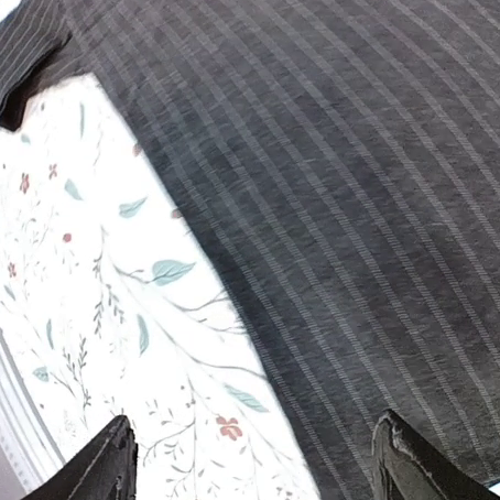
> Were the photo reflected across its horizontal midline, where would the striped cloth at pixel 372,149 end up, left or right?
right
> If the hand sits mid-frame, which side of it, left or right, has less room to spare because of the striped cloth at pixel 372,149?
right
